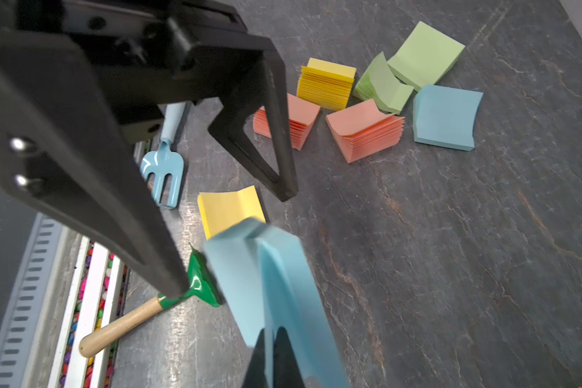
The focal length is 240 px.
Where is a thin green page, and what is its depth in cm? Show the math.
Location: (428, 54)
Endpoints: (405, 41), (445, 72)
Size in the image = sqrt((445 - 405)**2 + (72 - 41)**2) = 51 px
Actual size ~ 7.8 cm
Depth = focal length * actual size / size in the image = 240 * 7.8 / 51 = 36.7 cm
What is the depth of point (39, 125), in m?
0.06
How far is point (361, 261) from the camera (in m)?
0.29
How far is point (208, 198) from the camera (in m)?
0.29
